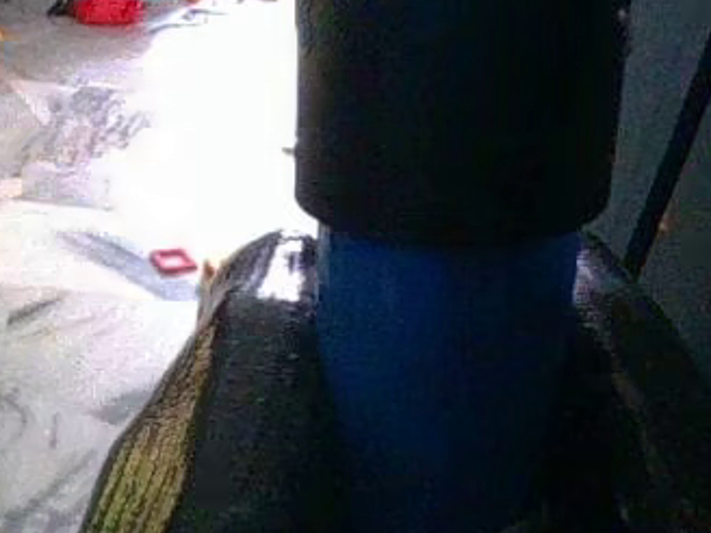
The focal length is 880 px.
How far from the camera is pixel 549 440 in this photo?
7.1 cm

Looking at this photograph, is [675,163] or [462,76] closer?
[462,76]

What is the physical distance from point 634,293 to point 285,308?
2.9 centimetres

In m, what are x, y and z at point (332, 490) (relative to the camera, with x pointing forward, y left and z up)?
(0.063, 0.002, -0.016)

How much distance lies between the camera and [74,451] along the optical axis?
3.858 feet

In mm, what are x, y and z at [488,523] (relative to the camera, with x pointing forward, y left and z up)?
(71, -11, -20)

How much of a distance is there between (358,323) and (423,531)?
0.062ft

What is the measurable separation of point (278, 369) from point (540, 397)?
2.0 centimetres

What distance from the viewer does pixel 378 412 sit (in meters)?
0.07

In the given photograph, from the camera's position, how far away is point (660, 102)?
1.303 feet

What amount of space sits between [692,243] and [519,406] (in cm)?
37.1

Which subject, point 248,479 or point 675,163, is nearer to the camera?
point 248,479

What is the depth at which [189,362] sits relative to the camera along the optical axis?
0.230 ft

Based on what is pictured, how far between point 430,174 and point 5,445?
122.3cm

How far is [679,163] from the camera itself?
1.313 ft

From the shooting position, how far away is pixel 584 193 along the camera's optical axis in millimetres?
62

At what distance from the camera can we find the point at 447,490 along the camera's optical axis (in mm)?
69

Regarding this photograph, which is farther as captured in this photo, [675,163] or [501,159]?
[675,163]

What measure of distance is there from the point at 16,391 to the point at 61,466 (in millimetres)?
168

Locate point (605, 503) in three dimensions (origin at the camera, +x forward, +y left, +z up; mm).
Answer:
(63, -18, -17)

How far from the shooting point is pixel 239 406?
0.06 metres
